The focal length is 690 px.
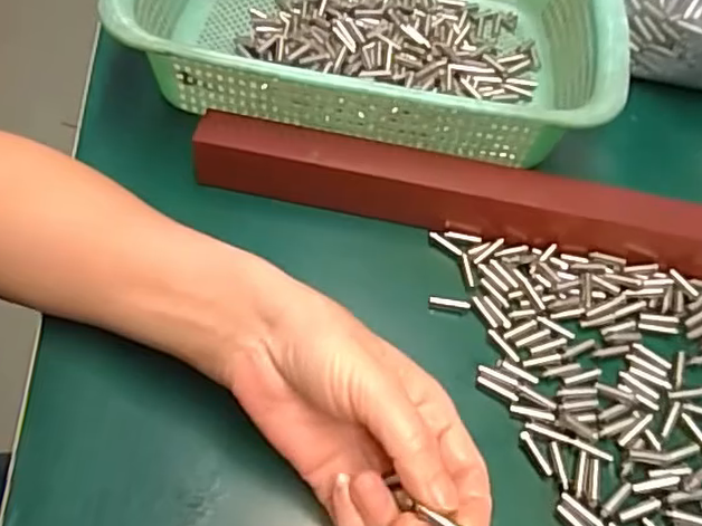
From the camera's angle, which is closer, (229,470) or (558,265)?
(229,470)

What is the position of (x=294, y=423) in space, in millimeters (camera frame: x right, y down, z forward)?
(-22, 63, 288)

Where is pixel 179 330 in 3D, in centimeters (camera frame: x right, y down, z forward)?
(-7.2, 2.7, 30.1)

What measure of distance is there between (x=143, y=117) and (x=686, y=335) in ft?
1.129

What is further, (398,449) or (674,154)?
(674,154)

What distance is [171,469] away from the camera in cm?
31.5

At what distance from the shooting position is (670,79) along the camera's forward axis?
47.0 centimetres

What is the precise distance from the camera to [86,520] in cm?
30.2

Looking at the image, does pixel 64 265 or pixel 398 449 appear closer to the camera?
pixel 398 449

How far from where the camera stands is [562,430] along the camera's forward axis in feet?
1.090

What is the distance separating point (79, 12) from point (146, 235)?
1.923 m

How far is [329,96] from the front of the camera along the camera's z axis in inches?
16.86

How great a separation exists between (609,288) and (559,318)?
0.118 feet

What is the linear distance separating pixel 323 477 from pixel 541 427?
109mm

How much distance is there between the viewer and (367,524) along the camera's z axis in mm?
270

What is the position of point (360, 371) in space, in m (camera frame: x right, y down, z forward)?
(0.004, 0.040, 0.266)

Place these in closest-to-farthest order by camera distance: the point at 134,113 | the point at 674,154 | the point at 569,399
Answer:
the point at 569,399
the point at 134,113
the point at 674,154

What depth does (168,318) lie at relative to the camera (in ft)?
0.994

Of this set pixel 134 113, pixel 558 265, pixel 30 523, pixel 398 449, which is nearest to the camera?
pixel 398 449

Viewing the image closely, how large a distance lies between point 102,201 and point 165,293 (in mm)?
64

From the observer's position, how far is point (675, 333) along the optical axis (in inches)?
14.49

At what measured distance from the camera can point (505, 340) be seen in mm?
358

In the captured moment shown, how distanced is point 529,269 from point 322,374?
162 millimetres
